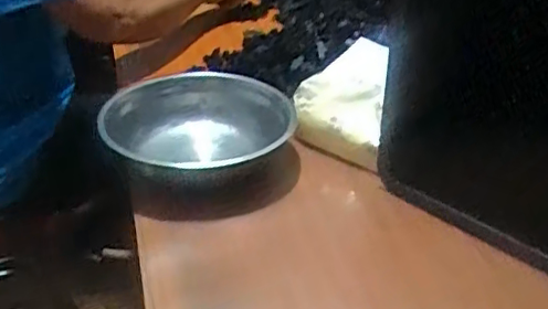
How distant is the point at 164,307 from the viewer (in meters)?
0.538

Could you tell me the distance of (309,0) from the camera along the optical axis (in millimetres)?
1224

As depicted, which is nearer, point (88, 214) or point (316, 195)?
point (316, 195)

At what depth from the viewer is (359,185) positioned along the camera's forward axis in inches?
28.20

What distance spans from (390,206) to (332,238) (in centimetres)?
8.7

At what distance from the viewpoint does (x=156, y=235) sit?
0.609 meters

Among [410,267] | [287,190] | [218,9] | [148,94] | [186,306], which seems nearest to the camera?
[186,306]

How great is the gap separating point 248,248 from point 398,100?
0.230 meters

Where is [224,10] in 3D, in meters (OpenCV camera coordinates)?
(-0.091, -0.266, 1.209)

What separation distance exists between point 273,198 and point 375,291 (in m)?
0.156

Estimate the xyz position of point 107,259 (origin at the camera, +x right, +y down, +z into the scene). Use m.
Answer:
(-0.347, 0.220, 1.368)

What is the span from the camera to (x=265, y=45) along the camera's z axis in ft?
3.098

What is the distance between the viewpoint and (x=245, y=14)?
4.170 feet

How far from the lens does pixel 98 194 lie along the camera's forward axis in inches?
45.09

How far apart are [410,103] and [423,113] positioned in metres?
0.017

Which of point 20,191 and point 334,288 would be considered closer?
point 334,288

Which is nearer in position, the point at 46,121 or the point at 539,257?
the point at 539,257

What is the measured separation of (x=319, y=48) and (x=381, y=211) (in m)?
0.301

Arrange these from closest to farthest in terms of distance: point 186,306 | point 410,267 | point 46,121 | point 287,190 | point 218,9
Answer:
1. point 186,306
2. point 410,267
3. point 287,190
4. point 46,121
5. point 218,9

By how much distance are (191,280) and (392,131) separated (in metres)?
0.275

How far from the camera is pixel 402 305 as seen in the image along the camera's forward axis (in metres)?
0.564

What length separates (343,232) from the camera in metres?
0.653

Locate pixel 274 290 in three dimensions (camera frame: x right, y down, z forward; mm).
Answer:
(0, 115, 555)
